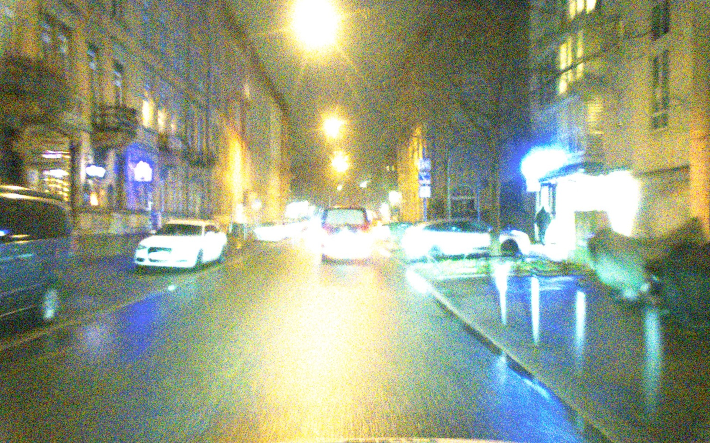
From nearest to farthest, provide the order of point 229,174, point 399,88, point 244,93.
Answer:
1. point 399,88
2. point 229,174
3. point 244,93

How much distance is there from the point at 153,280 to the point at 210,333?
969 cm

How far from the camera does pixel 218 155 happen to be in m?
42.6

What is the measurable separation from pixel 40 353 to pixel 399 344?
13.9 ft

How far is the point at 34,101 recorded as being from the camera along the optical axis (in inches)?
613

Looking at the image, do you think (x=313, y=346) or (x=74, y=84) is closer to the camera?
(x=313, y=346)

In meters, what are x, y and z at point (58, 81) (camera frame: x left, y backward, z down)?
(8.33, -16.43, -3.59)

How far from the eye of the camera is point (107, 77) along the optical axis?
22.6 metres

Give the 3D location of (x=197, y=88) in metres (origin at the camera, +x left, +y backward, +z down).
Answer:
(10.06, -36.78, -7.60)

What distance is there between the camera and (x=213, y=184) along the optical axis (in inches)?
1585

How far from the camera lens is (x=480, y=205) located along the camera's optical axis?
140 feet

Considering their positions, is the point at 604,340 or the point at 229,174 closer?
the point at 604,340

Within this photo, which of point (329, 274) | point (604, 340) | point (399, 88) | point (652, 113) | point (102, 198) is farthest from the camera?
point (102, 198)

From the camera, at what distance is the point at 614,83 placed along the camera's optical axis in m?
24.2

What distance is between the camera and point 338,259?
20650mm

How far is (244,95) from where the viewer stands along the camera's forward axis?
2088 inches

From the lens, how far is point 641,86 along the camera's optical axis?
796 inches

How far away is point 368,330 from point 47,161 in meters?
13.1

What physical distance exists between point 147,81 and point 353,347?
23759 mm

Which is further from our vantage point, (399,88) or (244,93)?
(244,93)

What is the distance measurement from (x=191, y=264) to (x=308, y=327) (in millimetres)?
9659

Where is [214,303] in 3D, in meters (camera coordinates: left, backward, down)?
(2.73, -11.16, 1.53)

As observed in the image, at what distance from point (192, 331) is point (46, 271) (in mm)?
2343
